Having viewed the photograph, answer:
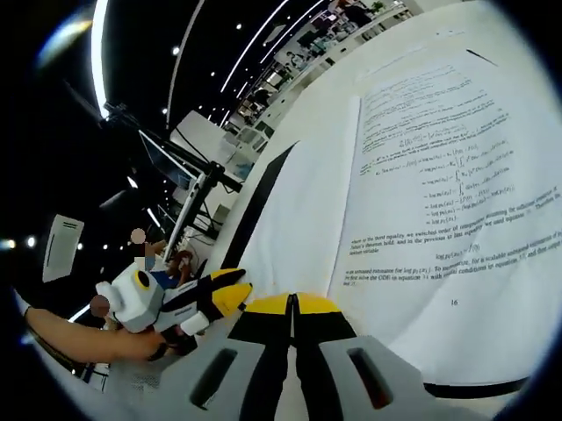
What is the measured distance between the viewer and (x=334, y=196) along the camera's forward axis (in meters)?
0.155

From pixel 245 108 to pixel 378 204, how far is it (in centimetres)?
577.1

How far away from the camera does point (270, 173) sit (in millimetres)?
400

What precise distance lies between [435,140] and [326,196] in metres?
0.107

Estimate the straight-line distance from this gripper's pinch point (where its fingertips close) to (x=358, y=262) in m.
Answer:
0.056

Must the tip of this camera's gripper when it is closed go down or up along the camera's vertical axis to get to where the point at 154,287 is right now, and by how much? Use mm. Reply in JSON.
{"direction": "down", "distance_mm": 30}

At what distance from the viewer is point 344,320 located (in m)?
0.077

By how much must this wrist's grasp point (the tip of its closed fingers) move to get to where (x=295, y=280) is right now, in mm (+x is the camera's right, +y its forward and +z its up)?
(2, 14, 11)

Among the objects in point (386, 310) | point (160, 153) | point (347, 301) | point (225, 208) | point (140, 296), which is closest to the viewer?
point (386, 310)

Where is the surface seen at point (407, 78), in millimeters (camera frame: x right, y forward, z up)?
(143, 141, 164)

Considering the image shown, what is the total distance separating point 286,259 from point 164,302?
0.178m

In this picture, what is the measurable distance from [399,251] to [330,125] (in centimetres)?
23.2

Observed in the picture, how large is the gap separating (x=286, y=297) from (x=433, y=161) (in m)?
0.124

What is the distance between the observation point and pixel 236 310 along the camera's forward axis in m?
0.203

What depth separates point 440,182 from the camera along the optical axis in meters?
0.076

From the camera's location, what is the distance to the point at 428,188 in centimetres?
8.2

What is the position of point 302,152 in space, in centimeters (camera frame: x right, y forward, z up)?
(2.4, 29.8, 10.6)

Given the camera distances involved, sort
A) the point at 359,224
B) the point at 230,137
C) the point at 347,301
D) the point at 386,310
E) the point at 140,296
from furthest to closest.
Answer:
the point at 230,137 → the point at 140,296 → the point at 359,224 → the point at 347,301 → the point at 386,310

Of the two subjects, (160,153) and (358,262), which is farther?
(160,153)

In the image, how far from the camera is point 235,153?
3878 mm

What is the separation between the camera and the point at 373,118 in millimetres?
162

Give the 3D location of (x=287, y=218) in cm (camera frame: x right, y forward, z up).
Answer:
(-0.1, 20.9, -0.4)

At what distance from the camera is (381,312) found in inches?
2.82

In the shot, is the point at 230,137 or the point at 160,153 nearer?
the point at 160,153

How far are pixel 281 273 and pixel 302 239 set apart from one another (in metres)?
0.036

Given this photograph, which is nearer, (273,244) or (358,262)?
(358,262)

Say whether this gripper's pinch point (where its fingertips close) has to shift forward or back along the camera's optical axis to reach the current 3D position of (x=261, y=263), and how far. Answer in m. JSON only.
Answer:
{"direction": "forward", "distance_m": 0.081}
